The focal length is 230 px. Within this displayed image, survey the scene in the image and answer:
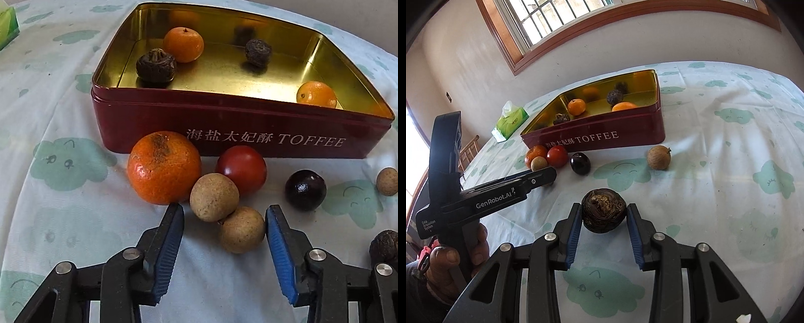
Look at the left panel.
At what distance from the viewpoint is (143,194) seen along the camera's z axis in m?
0.118

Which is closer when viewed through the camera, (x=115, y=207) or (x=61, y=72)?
(x=115, y=207)

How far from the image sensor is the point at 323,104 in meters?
0.182

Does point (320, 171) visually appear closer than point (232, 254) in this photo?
No

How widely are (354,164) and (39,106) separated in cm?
28.9

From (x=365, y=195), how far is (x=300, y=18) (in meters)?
0.471

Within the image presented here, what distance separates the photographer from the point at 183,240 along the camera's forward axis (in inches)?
4.93

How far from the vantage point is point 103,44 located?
0.244 m

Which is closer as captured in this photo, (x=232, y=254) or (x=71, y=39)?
(x=232, y=254)

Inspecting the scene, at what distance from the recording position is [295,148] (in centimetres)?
16.2

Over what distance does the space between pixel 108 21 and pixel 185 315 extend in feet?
1.222

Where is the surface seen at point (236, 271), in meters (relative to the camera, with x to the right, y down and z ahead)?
(0.019, 0.060, 0.117)

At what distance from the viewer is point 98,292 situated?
0.229 ft

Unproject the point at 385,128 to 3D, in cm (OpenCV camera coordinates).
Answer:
(15.7, -2.6, 15.1)

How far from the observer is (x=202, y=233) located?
12.9 centimetres

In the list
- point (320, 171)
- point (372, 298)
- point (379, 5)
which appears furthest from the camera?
point (379, 5)

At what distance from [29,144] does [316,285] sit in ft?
0.650

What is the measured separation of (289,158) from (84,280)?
0.514 feet

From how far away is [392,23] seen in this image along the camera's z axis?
0.483 m

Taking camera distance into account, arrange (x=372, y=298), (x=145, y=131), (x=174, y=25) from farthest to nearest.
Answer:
(x=174, y=25)
(x=145, y=131)
(x=372, y=298)

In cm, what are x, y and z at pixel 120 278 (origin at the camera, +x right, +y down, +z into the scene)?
(-2.8, 4.0, 7.0)

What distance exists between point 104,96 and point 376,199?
218 mm

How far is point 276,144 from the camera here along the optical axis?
156mm
